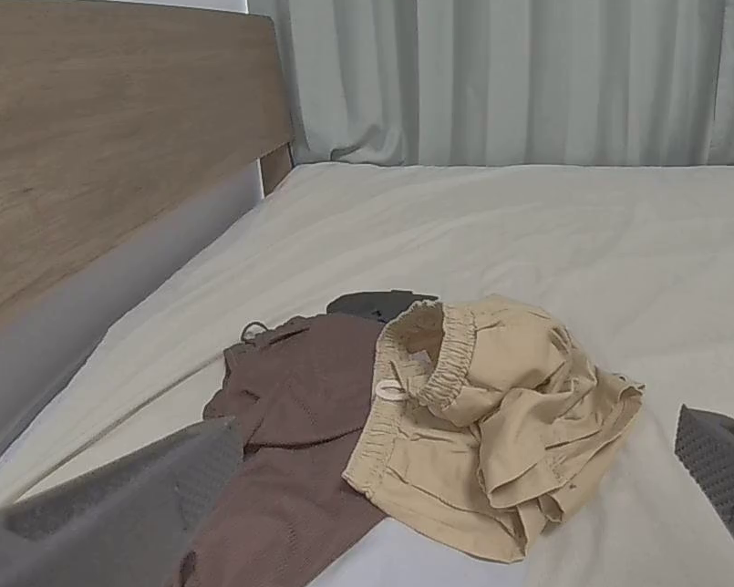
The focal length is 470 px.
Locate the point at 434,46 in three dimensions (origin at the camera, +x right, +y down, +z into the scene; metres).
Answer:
(0.185, -0.723, 1.256)

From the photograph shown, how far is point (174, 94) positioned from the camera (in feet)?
2.826

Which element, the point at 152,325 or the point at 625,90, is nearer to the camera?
the point at 152,325

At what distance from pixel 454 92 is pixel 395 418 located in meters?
1.183

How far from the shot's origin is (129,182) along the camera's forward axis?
758mm

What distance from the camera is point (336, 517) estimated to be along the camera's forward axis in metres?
0.372

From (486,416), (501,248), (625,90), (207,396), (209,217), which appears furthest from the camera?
(625,90)

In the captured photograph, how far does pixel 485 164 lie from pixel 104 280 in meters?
1.097

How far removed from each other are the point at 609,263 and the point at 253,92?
98.0 cm

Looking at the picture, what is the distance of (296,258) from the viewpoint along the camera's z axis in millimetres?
876

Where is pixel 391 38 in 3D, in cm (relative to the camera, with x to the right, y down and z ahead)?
(5.6, -74.9, 127.0)

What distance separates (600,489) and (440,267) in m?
0.476

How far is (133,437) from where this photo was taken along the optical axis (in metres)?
0.504

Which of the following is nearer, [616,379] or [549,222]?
[616,379]

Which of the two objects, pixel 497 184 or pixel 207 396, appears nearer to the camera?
pixel 207 396

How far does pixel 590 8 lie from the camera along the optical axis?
3.595 ft

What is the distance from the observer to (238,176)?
1.233 metres

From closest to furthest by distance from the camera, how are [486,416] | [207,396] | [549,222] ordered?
[486,416]
[207,396]
[549,222]

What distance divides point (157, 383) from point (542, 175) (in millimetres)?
1091

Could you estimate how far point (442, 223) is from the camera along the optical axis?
38.46 inches

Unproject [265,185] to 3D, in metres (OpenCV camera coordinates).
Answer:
(-0.314, -0.320, 1.425)

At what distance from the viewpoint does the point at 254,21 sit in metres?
1.158

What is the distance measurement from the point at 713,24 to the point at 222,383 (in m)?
1.575
